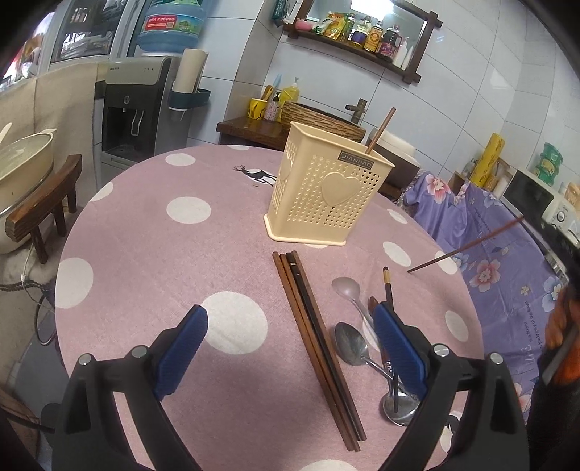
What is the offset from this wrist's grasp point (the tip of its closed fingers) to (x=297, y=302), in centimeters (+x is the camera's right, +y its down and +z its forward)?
(0.8, 3.0, 10.9)

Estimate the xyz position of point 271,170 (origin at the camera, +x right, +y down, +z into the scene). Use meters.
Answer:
(-0.046, -0.174, 0.508)

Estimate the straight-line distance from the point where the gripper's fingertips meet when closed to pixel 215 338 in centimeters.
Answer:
10.0

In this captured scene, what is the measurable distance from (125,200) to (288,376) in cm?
33.0

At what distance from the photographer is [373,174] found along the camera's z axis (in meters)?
0.27

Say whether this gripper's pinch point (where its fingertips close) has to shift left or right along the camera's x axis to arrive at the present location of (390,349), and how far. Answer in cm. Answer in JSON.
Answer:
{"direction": "right", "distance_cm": 4.5}

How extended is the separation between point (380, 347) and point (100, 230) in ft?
1.26

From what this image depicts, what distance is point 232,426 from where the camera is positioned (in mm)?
125

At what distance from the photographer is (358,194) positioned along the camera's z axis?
294 millimetres

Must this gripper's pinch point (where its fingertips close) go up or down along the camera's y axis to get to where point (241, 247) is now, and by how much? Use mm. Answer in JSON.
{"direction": "up", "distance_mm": 30}

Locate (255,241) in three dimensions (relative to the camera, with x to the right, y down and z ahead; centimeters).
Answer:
(-4.9, -0.4, 30.1)

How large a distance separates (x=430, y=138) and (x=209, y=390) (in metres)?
1.46

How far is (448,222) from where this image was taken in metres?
0.80

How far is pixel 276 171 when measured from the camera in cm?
51.5

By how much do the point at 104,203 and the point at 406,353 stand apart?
1.288 feet

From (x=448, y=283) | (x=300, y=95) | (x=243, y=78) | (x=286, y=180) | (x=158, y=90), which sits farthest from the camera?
(x=300, y=95)

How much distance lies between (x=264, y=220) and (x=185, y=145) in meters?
0.82

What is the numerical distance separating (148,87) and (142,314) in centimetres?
74.5

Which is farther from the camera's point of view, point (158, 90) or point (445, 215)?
point (445, 215)

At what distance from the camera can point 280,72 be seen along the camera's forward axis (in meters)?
0.96

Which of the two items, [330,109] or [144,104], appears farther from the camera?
[330,109]

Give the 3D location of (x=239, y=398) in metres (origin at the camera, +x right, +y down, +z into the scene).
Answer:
(-0.042, 0.127, 0.147)

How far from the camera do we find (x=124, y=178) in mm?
309

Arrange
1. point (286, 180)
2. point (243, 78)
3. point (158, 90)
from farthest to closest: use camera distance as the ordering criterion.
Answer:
point (243, 78) > point (158, 90) > point (286, 180)

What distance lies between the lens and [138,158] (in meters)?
0.67

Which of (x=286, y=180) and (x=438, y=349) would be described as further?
(x=286, y=180)

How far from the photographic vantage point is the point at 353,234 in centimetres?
40.0
